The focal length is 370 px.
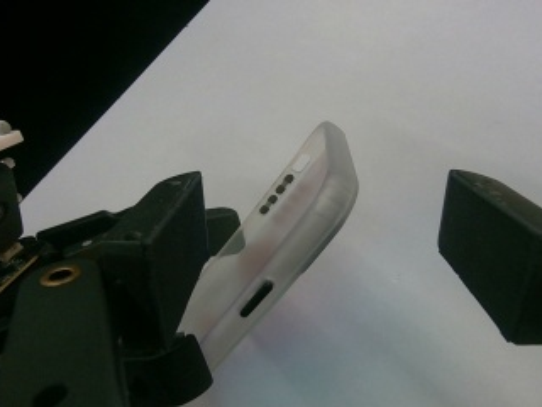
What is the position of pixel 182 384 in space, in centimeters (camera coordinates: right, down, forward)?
(-2.6, 5.3, 11.0)

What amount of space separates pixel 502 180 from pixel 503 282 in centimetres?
15.8

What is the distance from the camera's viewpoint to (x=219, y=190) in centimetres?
31.2

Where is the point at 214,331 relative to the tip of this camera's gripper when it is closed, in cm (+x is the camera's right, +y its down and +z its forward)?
(-3.5, 3.5, 0.9)

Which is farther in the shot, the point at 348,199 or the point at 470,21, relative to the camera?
the point at 470,21

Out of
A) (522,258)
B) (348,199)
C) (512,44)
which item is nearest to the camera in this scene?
(522,258)

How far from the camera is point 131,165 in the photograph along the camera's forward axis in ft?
1.272

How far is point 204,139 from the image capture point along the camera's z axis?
1.161 ft

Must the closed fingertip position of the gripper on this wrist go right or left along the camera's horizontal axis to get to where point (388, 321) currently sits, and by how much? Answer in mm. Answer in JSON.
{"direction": "right", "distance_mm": 49}

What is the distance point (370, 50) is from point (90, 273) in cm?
30.3

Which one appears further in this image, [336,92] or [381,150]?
[336,92]

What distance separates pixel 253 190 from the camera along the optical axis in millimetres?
295

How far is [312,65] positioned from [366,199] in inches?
6.10

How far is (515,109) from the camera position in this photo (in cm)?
22.4

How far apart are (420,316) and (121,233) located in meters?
0.172

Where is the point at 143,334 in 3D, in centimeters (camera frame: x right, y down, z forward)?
(-2.6, 2.7, 7.8)

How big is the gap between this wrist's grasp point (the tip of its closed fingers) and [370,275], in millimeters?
121

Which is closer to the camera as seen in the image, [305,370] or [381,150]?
[305,370]

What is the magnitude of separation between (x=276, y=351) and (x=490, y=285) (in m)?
0.165

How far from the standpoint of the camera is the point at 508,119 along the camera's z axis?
0.732 ft

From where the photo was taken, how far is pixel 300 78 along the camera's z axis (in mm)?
332

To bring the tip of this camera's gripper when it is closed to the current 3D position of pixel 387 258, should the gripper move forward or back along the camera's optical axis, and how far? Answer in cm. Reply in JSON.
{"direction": "forward", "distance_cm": 10.7}

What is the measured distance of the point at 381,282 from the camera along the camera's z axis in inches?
8.39

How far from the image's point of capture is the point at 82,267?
0.074 meters

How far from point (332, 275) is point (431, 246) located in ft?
0.203

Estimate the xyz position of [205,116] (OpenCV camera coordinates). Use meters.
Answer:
(-0.064, -0.086, 0.370)

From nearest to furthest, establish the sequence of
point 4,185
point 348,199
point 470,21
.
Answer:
point 348,199, point 4,185, point 470,21
